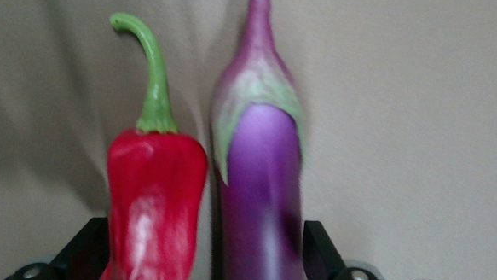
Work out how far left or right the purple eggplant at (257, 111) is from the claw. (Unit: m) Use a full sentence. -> The lateral offset of the purple eggplant at (257, 111) from the gripper fingertips is 0.022 meters right.
